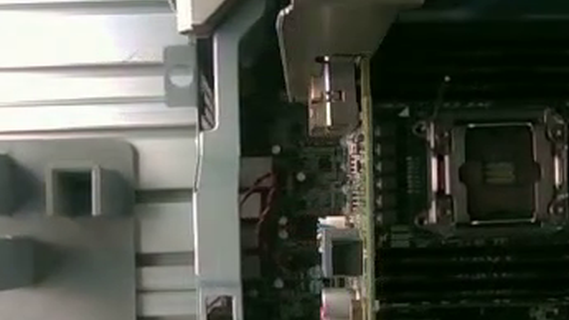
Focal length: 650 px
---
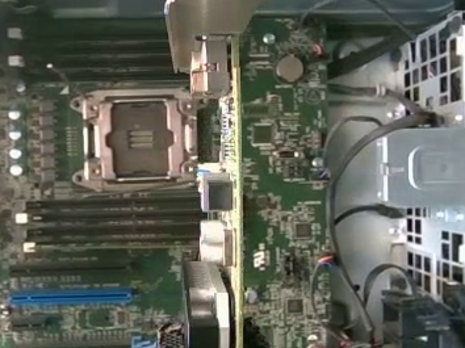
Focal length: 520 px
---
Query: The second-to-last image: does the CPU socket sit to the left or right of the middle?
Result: right
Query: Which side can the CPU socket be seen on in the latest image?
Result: left
